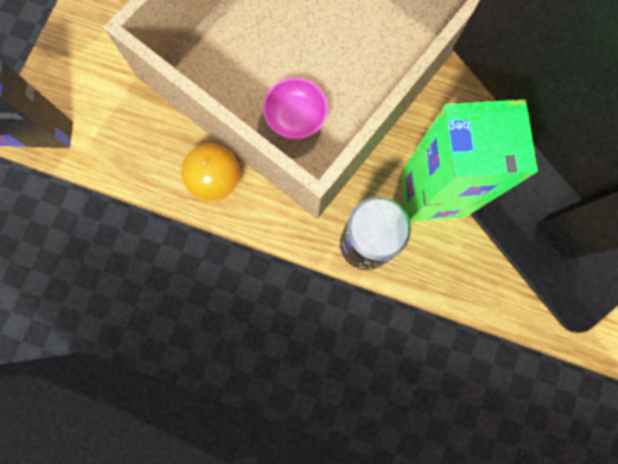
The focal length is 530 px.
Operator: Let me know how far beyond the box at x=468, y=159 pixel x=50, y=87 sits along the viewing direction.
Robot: 9.2 inches
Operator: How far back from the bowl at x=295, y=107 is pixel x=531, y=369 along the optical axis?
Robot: 24.2 inches
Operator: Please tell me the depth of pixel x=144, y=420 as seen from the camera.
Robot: 35.6 inches
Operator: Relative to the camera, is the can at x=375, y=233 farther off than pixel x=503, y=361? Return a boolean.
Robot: False
